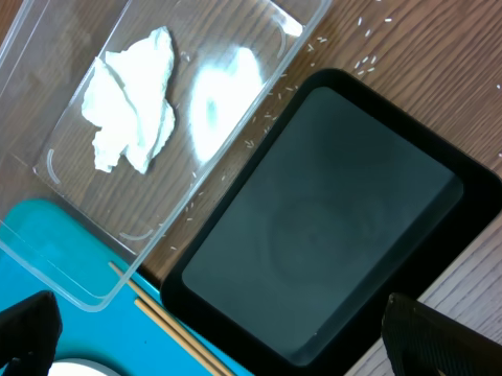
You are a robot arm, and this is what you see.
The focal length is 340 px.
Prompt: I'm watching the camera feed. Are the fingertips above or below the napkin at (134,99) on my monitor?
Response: below

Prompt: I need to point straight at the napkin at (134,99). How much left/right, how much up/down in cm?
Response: left 8.4 / up 1.2

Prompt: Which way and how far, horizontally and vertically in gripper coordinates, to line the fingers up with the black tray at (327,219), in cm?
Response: right 10.3 / down 9.4

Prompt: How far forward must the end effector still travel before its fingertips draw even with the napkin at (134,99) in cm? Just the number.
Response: 25.9

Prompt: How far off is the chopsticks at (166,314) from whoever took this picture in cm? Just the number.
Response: 37.7

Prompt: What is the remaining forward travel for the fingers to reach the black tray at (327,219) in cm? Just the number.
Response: 21.4

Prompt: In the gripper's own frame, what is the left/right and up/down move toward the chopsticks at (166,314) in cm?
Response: left 6.0 / down 21.5

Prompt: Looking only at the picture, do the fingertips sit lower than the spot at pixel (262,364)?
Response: no

